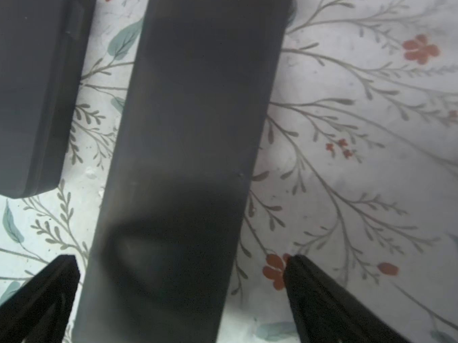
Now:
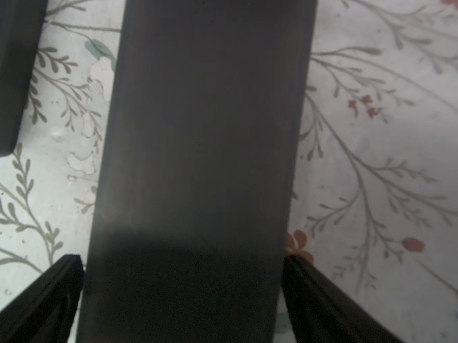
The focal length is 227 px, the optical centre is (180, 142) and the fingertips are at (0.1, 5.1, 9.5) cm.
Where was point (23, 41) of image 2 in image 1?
[65, 101]
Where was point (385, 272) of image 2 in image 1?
[364, 292]
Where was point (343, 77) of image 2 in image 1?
[321, 124]
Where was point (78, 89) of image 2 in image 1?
[106, 136]
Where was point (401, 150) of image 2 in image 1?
[374, 186]
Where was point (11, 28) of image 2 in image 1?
[58, 96]
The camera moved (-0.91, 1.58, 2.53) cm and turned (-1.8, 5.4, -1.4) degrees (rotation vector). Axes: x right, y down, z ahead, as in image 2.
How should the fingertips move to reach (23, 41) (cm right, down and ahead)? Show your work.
Same point in image 1: (65, 101)
Lens distortion: small
Without the rotation = (65, 101) rotated by (1.8, -5.4, 1.4) degrees = (37, 88)
Parallax in y = 88 − 41 = 47 px
Pixels from centre = 88 − 142 = -54 px
Depth = (focal length × move down − pixels from centre × move ahead) / parallax = (227 × 1.58 − (-54) × 2.53) / 47 = (358.66 − (-136.62)) / 47 = 495.28 / 47 = 10.5 cm
Right of the camera ≈ -7.3 cm
Down from the camera ≈ -4.4 cm
From the fingertips = (right, down, depth) − fingertips = (-7.3, -4.4, 10.5) − (0.1, 5.1, 9.5) = (-7.4, -9.5, 1.0) cm
Between the fingers? no
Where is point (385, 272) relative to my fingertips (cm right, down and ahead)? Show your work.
Same point in image 1: (364, 292)
Lens distortion: small
Without the rotation = (364, 292) rotated by (1.8, -5.4, 1.4) degrees = (325, 276)
Parallax in x = 325 − 385 = -60 px
Pixels from centre = 325 − 180 = 145 px
Depth = (focal length × move right − pixels from centre × move ahead) / parallax = (227 × (-0.91) − 145 × 2.53) / (-60) = (-206.57 − 366.85) / (-60) = -573.42 / (-60) = 9.6 cm
Right of the camera ≈ 8.7 cm
Down from the camera ≈ 5.2 cm
From the fingertips = (right, down, depth) − fingertips = (8.7, 5.2, 9.6) − (0.1, 5.1, 9.5) = (8.6, 0.1, 0.1) cm
Between the fingers? no
